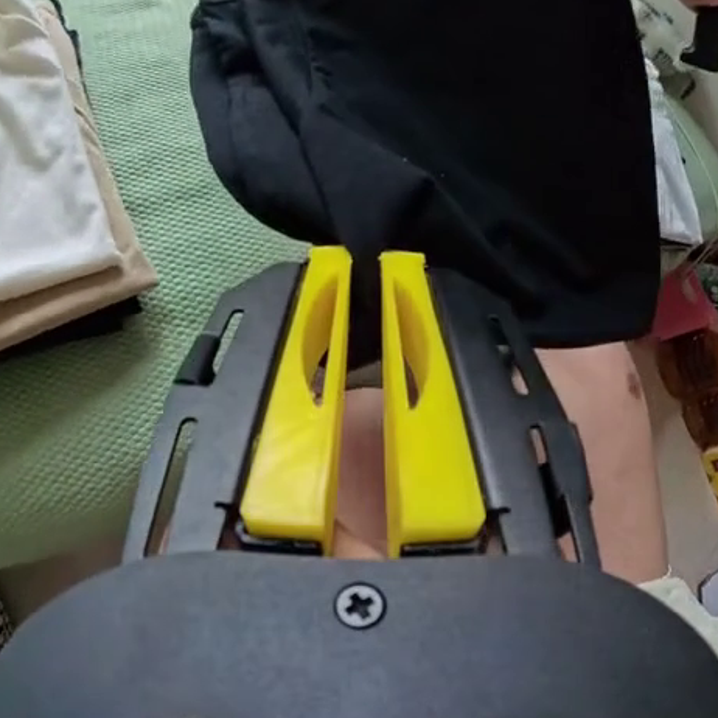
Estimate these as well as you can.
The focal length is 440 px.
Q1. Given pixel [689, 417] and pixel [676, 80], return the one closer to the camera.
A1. Pixel [676, 80] is closer.

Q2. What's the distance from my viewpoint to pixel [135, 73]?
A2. It's roughly 46.2 cm from the lens.

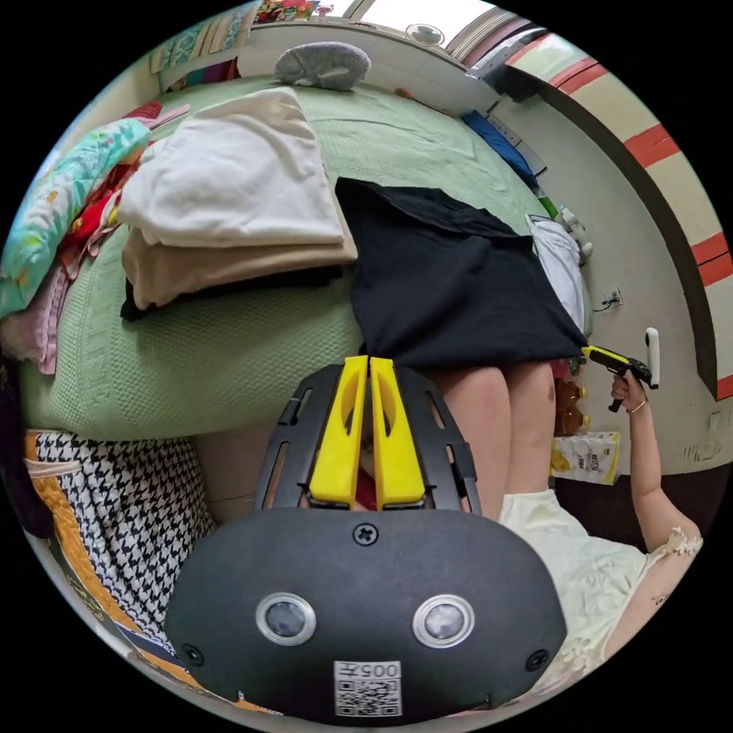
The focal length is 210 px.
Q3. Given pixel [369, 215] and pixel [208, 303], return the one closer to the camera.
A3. Pixel [208, 303] is closer.

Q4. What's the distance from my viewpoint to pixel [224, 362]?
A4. It's roughly 26.1 cm from the lens.

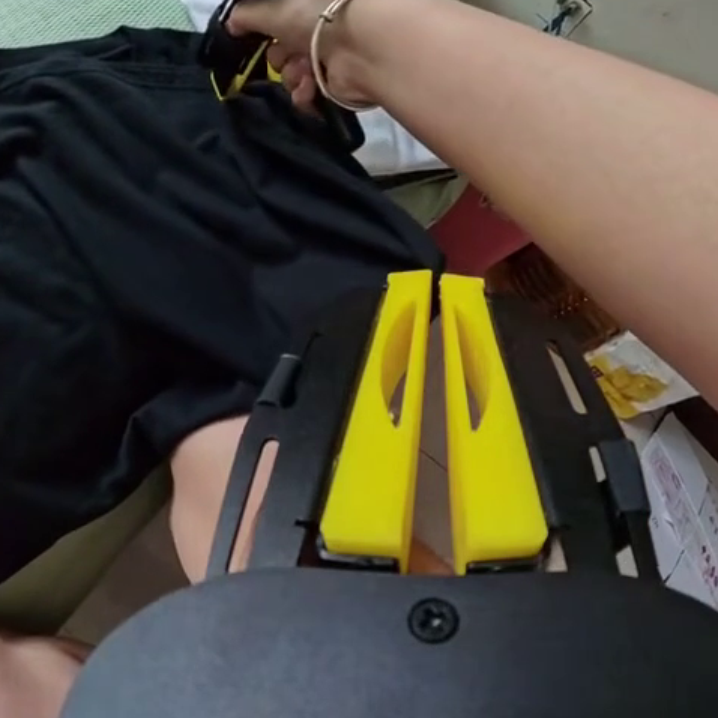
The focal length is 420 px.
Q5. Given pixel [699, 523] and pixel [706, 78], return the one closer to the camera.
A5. Pixel [706, 78] is closer.

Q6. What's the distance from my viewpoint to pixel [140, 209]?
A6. It's roughly 35.1 cm from the lens.

